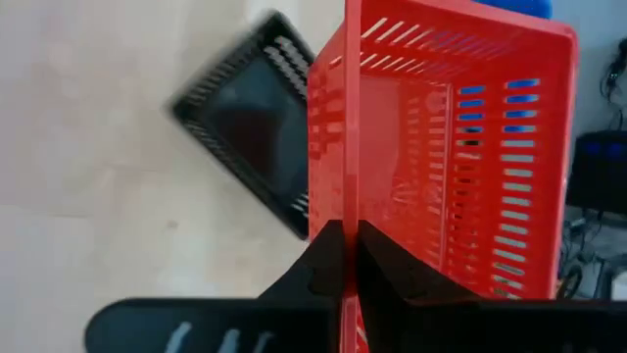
Q1. More than 0.5 meters between the camera and the spot at (108, 23)? Return JSON.
A1. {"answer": false}

Q2. More than 0.06 meters between the camera and the spot at (559, 79)? Return JSON.
A2. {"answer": true}

Q3. More than 0.16 meters between the camera and the spot at (60, 139)? Return JSON.
A3. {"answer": true}

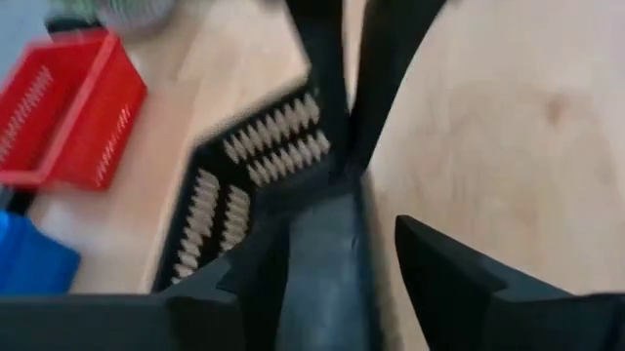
Q4. More than 0.5 meters between the camera and the spot at (438, 123)? Return JSON.
A4. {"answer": false}

Q5. More than 0.4 meters between the camera and the spot at (501, 51)? Return JSON.
A5. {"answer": false}

Q6. More than 0.11 meters between the camera and the spot at (443, 291)? Return JSON.
A6. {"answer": false}

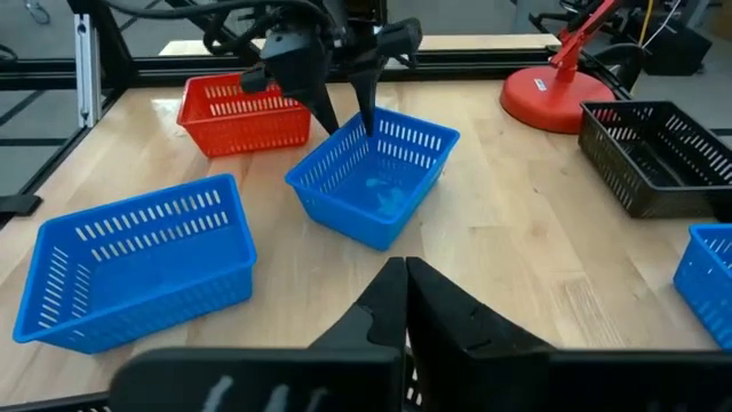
Q7. More than 0.5 meters between the camera and the spot at (468, 196)? Return JSON.
A7. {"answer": false}

Q8. More than 0.6 meters between the camera and the spot at (74, 161)? Return JSON.
A8. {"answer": false}

Q9. More than 0.46 meters between the camera and the spot at (406, 208)? Return JSON.
A9. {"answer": false}

